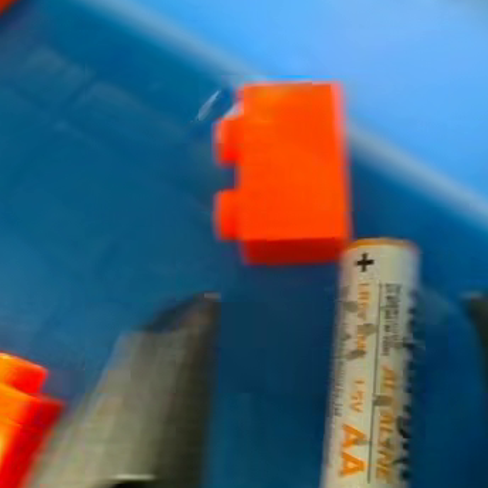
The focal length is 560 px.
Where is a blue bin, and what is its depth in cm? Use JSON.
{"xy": [16, 180], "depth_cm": 12.7}
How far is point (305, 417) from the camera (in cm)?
11.2
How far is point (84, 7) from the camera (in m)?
0.137
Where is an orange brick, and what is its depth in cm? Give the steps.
Position in the image: (287, 214)
Opposite edges: (282, 84), (282, 263)
Apparent size = 263 - 84 = 179 px
Physical size: about 3.6 cm
Depth = focal length * physical size / apparent size = 560 * 3.6 / 179 = 11.3 cm
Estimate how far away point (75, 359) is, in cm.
11.6
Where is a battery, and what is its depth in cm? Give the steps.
Position in the image: (369, 414)
Opposite edges: (332, 378), (411, 384)
Apparent size = sqrt((411 - 332)^2 + (384 - 378)^2) = 79 px
Physical size: about 1.5 cm
Depth = focal length * physical size / apparent size = 560 * 1.5 / 79 = 10.6 cm
